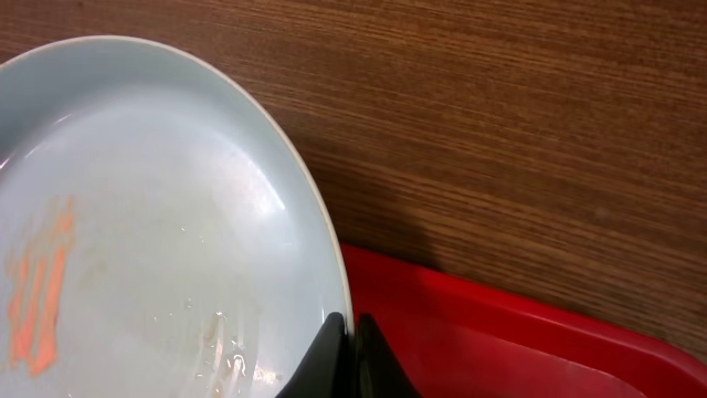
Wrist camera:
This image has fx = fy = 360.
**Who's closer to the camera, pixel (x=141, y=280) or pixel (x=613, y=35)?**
Pixel (x=141, y=280)

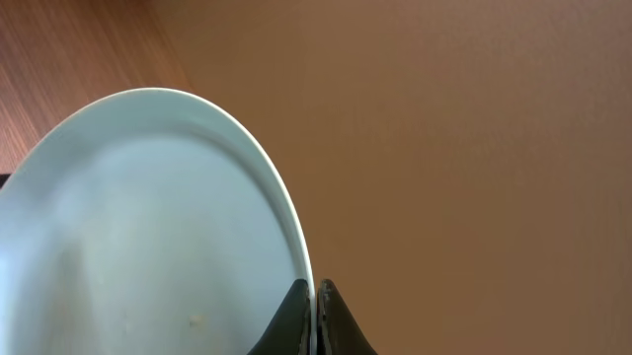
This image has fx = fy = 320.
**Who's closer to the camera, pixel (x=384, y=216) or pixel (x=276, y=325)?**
Pixel (x=276, y=325)

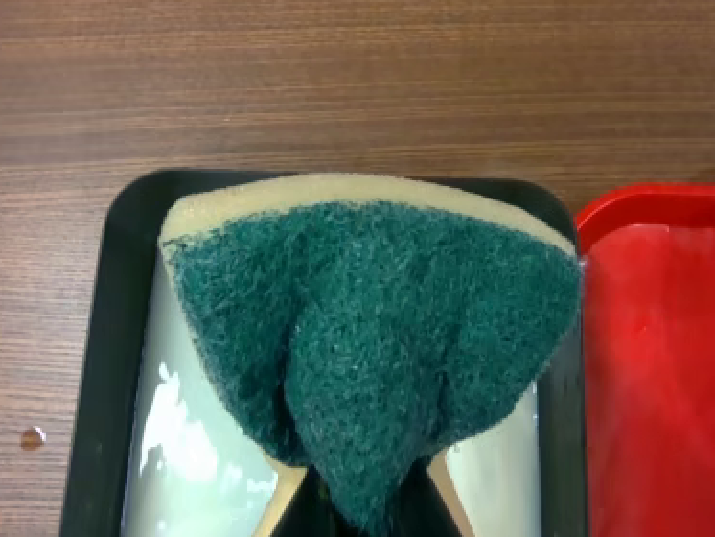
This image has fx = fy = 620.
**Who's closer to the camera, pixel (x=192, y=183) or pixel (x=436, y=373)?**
Pixel (x=436, y=373)

